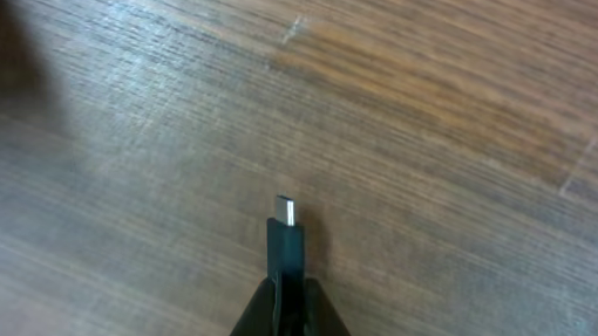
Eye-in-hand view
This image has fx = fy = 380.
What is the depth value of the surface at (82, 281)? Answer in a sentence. Relative to the camera, the surface at (82, 281) sits at a depth of 11.3 cm.
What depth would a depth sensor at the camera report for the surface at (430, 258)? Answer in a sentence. The camera is separated from the surface at (430, 258) by 10.8 cm.
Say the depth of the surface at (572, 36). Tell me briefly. The depth at the surface at (572, 36) is 10.5 cm.
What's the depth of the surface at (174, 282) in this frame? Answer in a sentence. Along the camera's viewing axis, the surface at (174, 282) is 11.1 cm out.
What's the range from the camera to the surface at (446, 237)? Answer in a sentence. The distance between the lens and the surface at (446, 237) is 10.8 cm.
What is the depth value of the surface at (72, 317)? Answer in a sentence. Looking through the camera, the surface at (72, 317) is about 11.3 cm away.
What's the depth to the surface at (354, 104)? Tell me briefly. The depth of the surface at (354, 104) is 10.8 cm.
